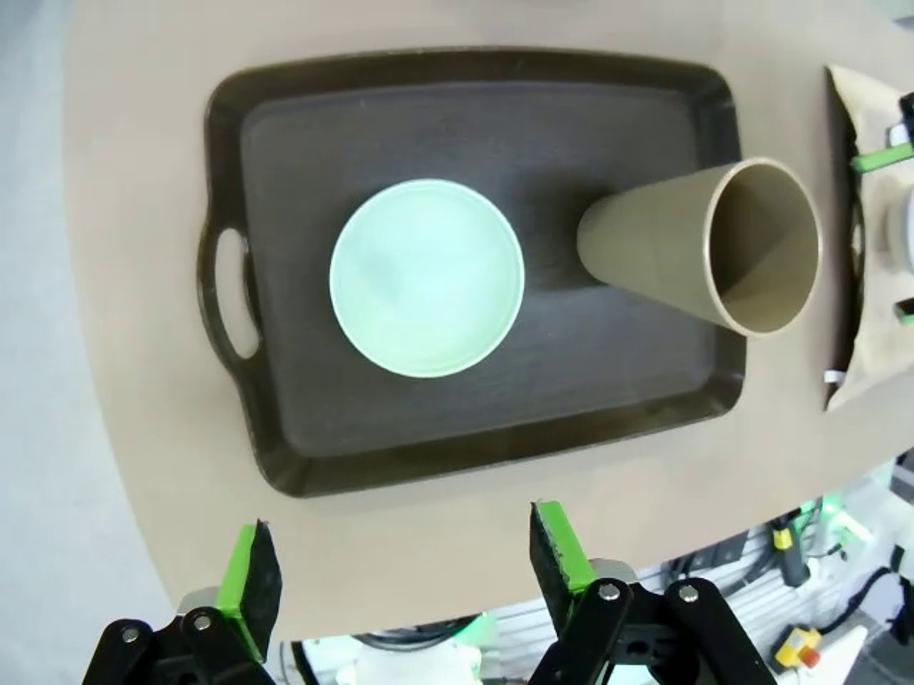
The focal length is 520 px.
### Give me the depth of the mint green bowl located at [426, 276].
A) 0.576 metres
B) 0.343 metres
B

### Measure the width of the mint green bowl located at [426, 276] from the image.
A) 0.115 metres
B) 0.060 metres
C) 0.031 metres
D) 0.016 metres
A

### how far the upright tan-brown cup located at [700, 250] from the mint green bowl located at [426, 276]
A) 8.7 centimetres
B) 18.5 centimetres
B

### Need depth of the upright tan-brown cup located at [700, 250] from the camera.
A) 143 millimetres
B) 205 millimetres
B

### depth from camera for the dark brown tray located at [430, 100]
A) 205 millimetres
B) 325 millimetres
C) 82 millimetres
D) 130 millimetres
B

